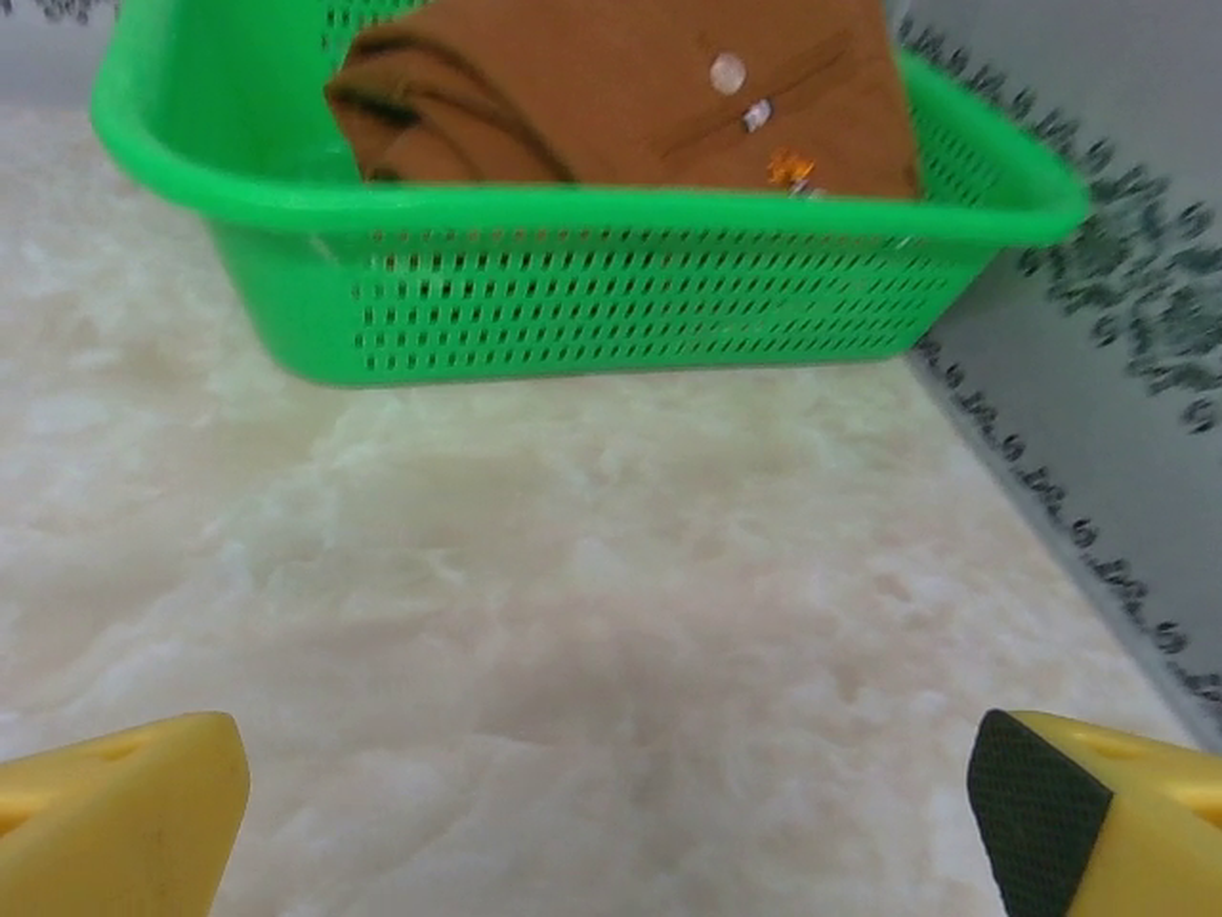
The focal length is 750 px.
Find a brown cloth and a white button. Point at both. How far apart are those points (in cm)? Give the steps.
Brown cloth: at (464, 90), depth: about 25.8 cm
White button: at (728, 75), depth: about 30.7 cm
Offset across the image: about 10.3 cm
Depth offset = 30.7 - 25.8 = 4.9 cm
Total distance = sqrt(offset across the image^2 + depth offset^2) = sqrt(10.3^2 + 4.9^2) = 11.4 cm
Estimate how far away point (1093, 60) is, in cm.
35.3
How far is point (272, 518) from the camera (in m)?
0.244
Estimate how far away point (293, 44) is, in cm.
36.9
